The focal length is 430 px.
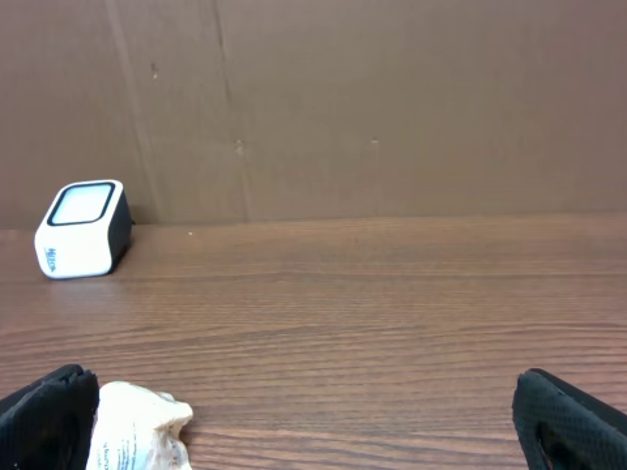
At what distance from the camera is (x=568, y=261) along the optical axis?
0.472m

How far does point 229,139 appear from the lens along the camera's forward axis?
59.7 cm

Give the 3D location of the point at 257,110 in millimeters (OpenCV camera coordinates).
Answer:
(-75, -170, 576)

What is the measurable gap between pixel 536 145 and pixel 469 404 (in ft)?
1.299

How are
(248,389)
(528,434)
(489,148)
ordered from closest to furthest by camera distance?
(528,434) → (248,389) → (489,148)

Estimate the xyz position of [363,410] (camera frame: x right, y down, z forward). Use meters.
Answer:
(0.037, 0.130, 0.312)

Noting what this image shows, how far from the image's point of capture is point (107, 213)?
531mm

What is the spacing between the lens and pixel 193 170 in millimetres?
623

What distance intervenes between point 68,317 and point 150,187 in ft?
0.824

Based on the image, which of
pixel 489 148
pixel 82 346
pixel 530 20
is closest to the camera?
pixel 82 346

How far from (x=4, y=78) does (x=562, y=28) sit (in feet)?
2.432

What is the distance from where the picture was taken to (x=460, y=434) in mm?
288

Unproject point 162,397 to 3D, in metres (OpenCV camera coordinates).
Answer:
(-0.106, 0.114, 0.297)

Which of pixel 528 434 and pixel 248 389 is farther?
pixel 248 389

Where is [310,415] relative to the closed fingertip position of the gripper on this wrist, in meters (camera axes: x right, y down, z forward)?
(-0.002, 0.099, 0.218)

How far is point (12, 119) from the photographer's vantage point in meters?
0.618

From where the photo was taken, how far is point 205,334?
40.6 centimetres

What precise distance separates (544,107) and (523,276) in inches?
9.32

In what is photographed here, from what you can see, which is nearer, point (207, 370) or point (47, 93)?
point (207, 370)

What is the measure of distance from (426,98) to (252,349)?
0.384 meters

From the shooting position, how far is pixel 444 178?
59.3 centimetres

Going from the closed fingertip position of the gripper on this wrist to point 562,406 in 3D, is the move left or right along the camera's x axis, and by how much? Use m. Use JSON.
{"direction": "right", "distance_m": 0.046}

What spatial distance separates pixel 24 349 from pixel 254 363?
0.233 meters

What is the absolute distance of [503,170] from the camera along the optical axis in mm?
581

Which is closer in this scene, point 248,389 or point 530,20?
point 248,389

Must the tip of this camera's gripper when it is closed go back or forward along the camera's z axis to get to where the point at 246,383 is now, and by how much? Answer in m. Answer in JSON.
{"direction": "forward", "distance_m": 0.251}

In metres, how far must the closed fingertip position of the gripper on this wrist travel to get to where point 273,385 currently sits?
0.264
